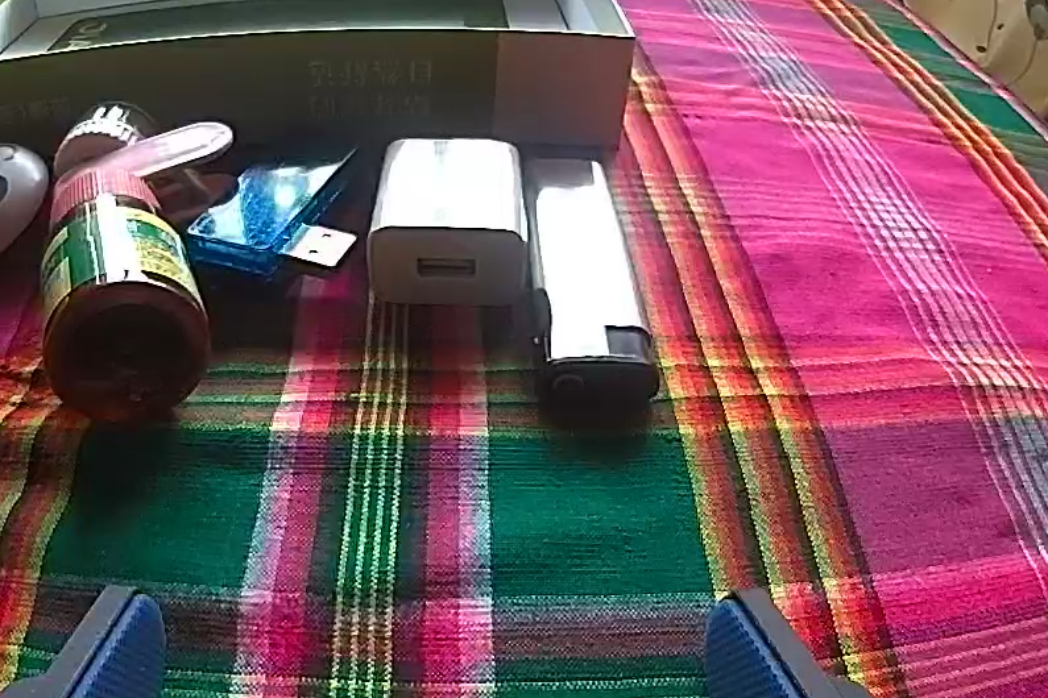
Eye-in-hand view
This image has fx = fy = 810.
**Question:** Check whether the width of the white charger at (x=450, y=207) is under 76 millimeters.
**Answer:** yes

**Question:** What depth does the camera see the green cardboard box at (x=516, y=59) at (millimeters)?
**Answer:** Estimated at 203 millimeters.

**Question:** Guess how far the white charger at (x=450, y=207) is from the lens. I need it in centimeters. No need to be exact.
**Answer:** About 17 centimeters.

